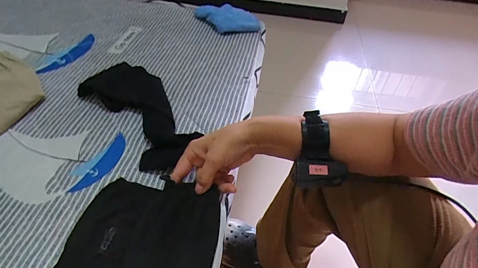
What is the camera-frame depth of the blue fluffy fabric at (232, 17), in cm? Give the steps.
Opposite edges: (193, 11), (262, 26)
Physical size parallel to the image plane ≈ 17.5 cm
Size in the image = sqrt((262 - 193)^2 + (26 - 11)^2) = 71 px
Focal length ≈ 300 px
Distance = focal length * physical size / size in the image = 300 * 17.5 / 71 = 73.9 cm
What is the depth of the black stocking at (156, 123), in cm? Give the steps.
Opposite edges: (97, 73), (174, 167)
Physical size parallel to the image plane ≈ 20.2 cm
Size in the image = sqrt((174 - 97)^2 + (167 - 73)^2) = 122 px
Distance = focal length * physical size / size in the image = 300 * 20.2 / 122 = 49.7 cm
